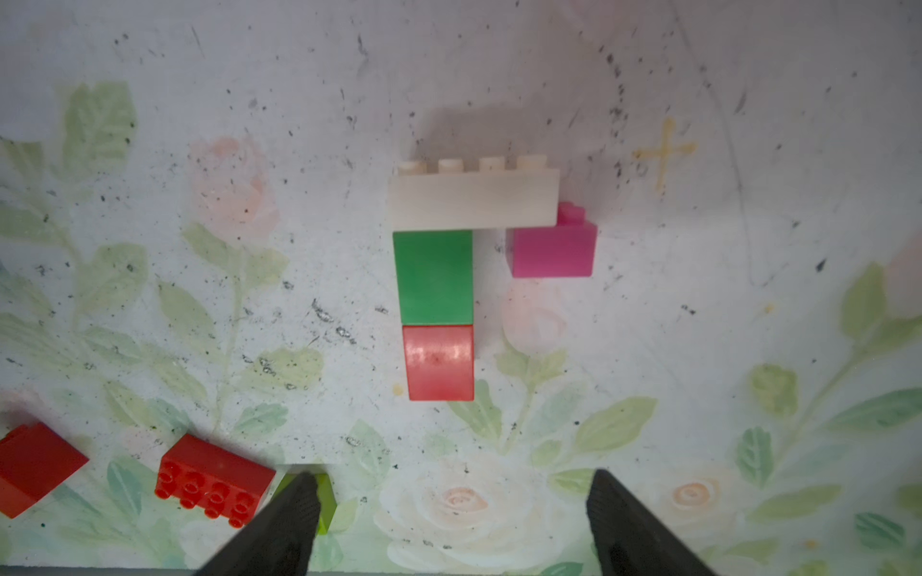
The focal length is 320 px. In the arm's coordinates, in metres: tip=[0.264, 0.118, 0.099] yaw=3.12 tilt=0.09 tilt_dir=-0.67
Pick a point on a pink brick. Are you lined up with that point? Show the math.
Pink brick: at (553, 248)
Where the gripper would land: (463, 364)
Gap right in the picture: about 0.035 m
Gap up in the picture: about 0.051 m
Picture right, in the arm's axes = (cos(yaw), sin(yaw)) = (cos(3.12), sin(3.12)) = (-1.000, 0.022)
Picture up, in the arm's axes = (-sin(yaw), cos(yaw)) = (-0.022, -1.000)
Move = gap right * picture right + gap up * picture up = 0.035 * (-1.000, 0.022) + 0.051 * (-0.022, -1.000) = (-0.036, -0.050) m
Target = tip + move = (0.264, 0.118) + (-0.036, -0.050) = (0.228, 0.068) m
Distance to move = sqrt((-0.036)^2 + (-0.050)^2) = 0.062 m
Lined up (within 0.02 m)? 0.062 >= 0.02, so no
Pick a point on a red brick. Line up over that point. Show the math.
Red brick: at (439, 361)
Where the gripper would land: (463, 364)
Gap right in the picture: about -0.011 m
Gap up in the picture: about 0.001 m
Picture right, in the arm's axes = (cos(yaw), sin(yaw)) = (cos(3.12), sin(3.12)) = (-1.000, 0.022)
Picture up, in the arm's axes = (-sin(yaw), cos(yaw)) = (-0.022, -1.000)
Move = gap right * picture right + gap up * picture up = -0.011 * (-1.000, 0.022) + 0.001 * (-0.022, -1.000) = (0.011, -0.001) m
Target = tip + move = (0.264, 0.118) + (0.011, -0.001) = (0.275, 0.117) m
Distance to move = sqrt(0.011^2 + (-0.001)^2) = 0.011 m
Lined up already (within 0.02 m)? 0.011 < 0.02, so yes
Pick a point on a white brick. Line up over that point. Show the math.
White brick: at (474, 199)
Where the gripper would land: (463, 364)
Gap right in the picture: about 0.003 m
Gap up in the picture: about 0.068 m
Picture right, in the arm's axes = (cos(yaw), sin(yaw)) = (cos(3.12), sin(3.12)) = (-1.000, 0.022)
Picture up, in the arm's axes = (-sin(yaw), cos(yaw)) = (-0.022, -1.000)
Move = gap right * picture right + gap up * picture up = 0.003 * (-1.000, 0.022) + 0.068 * (-0.022, -1.000) = (-0.004, -0.068) m
Target = tip + move = (0.264, 0.118) + (-0.004, -0.068) = (0.260, 0.050) m
Distance to move = sqrt((-0.004)^2 + (-0.068)^2) = 0.068 m
Lined up already (within 0.02 m)? 0.068 >= 0.02, so no
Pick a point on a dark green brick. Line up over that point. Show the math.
Dark green brick: at (432, 277)
Where the gripper would land: (463, 364)
Gap right in the picture: about -0.014 m
Gap up in the picture: about 0.039 m
Picture right, in the arm's axes = (cos(yaw), sin(yaw)) = (cos(3.12), sin(3.12)) = (-1.000, 0.022)
Picture up, in the arm's axes = (-sin(yaw), cos(yaw)) = (-0.022, -1.000)
Move = gap right * picture right + gap up * picture up = -0.014 * (-1.000, 0.022) + 0.039 * (-0.022, -1.000) = (0.013, -0.039) m
Target = tip + move = (0.264, 0.118) + (0.013, -0.039) = (0.277, 0.079) m
Distance to move = sqrt(0.013^2 + (-0.039)^2) = 0.041 m
Lined up already (within 0.02 m)? 0.041 >= 0.02, so no
